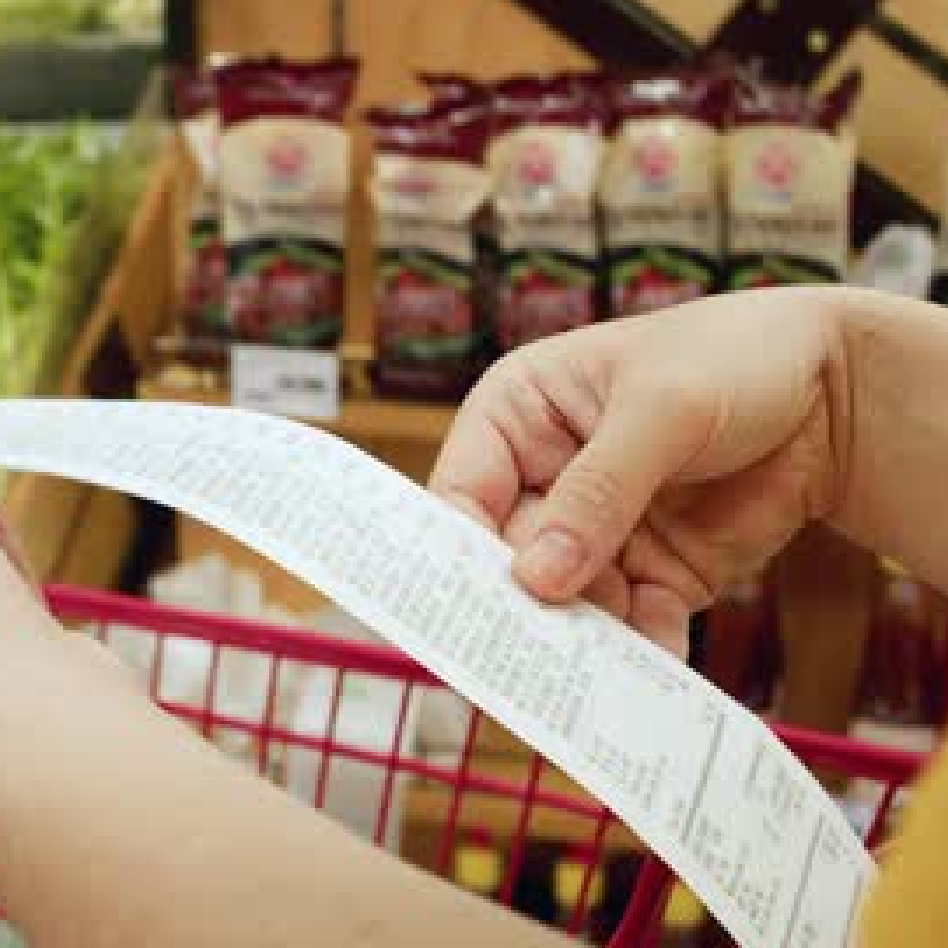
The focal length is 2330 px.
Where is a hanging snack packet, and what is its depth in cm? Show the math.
Position in the image: (428, 250)
Edges: (428, 106), (428, 397)
Size in pixels = 397 - 106 = 291 px
Real size ≈ 17.1 cm
Distance from the camera = focal length × real size / size in pixels = 2330 × 17.1 / 291 = 136.9 cm
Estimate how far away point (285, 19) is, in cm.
155.0
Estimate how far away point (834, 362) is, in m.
0.897
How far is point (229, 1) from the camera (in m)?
1.563
